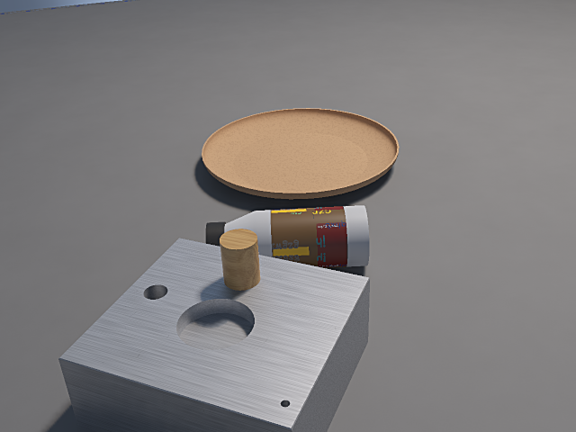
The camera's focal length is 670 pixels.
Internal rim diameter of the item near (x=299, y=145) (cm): 18.0
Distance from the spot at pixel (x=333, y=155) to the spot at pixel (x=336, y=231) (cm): 19.2
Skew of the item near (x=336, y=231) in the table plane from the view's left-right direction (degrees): 2
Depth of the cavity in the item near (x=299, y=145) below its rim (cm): 1.5
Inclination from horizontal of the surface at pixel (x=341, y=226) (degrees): 37
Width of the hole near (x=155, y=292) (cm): 1.4
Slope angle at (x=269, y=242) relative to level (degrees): 61
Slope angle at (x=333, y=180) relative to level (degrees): 0
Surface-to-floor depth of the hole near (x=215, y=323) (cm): 1.0
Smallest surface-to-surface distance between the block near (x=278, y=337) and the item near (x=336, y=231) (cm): 2.3
